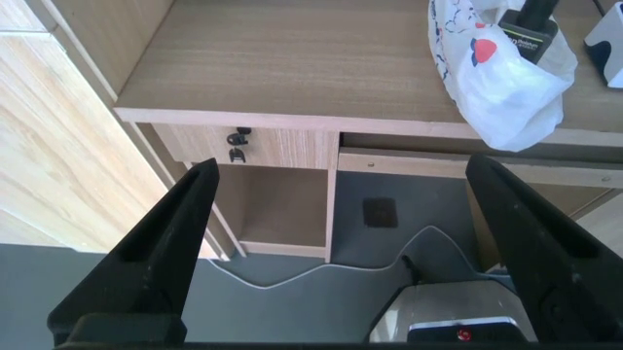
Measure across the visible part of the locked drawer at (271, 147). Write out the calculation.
Actual size: about 27.5 cm
Edge pixels: (164, 143), (336, 150)
Apparent size = sqrt((336 - 164)^2 + (150 - 143)^2) = 172 px
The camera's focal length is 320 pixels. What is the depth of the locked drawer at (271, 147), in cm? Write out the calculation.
Depth = focal length * actual size / apparent size = 320 * 27.5 / 172 = 51.2 cm
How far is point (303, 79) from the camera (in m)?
0.460
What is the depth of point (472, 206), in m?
1.103
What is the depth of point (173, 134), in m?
0.497
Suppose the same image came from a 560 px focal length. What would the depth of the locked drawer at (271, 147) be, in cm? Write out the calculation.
Depth = focal length * actual size / apparent size = 560 * 27.5 / 172 = 89.5 cm
